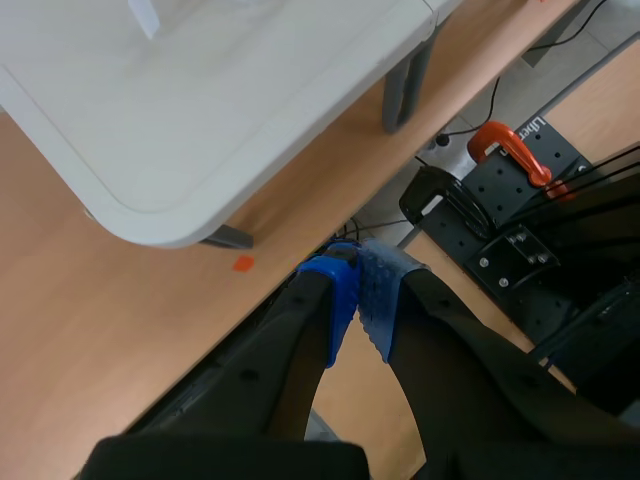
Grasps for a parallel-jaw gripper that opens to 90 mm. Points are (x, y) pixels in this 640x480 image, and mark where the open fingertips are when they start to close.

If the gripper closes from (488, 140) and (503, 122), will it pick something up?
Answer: Yes

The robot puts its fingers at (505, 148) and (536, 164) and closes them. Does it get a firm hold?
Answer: No

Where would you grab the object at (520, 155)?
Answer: [[507, 164], [530, 144]]

